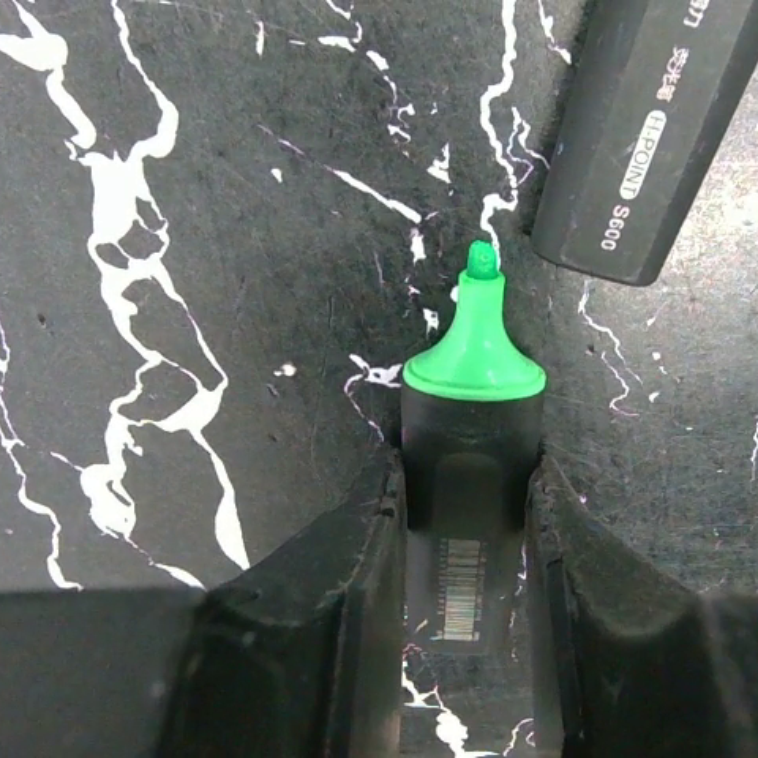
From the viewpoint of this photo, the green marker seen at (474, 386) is 12.4 centimeters away.
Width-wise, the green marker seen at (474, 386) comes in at 2.7 centimeters.
